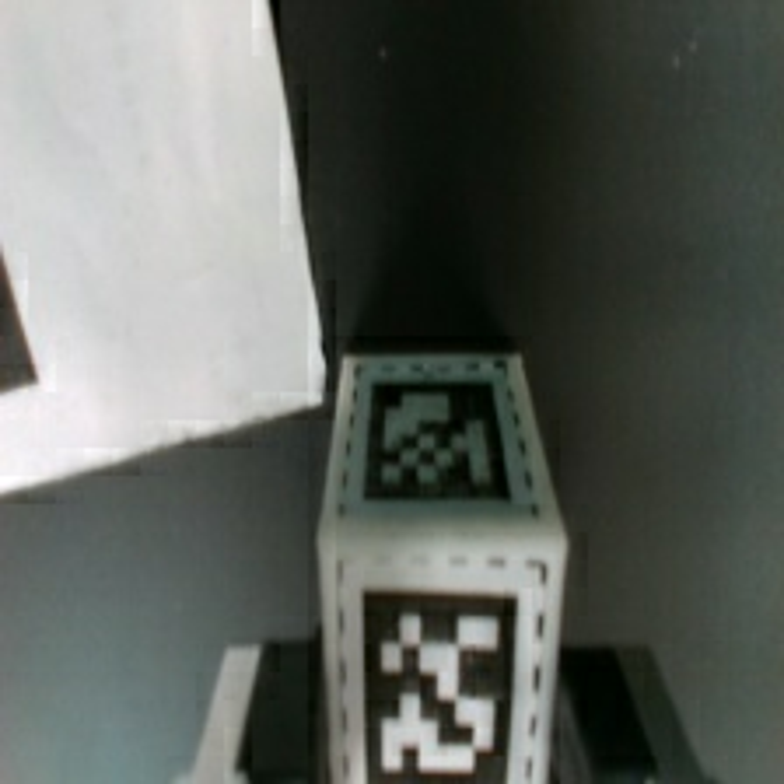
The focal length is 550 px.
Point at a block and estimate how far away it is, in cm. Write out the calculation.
Location: (442, 582)
Endpoints: (320, 568), (561, 568)
Apparent size = 561 - 320 = 241 px
True size ≈ 3.1 cm
Distance from the camera = focal length · true size / apparent size = 550 · 3.1 / 241 = 7.1 cm
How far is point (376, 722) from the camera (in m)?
0.077
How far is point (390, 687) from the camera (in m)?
0.076
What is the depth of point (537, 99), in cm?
8.7
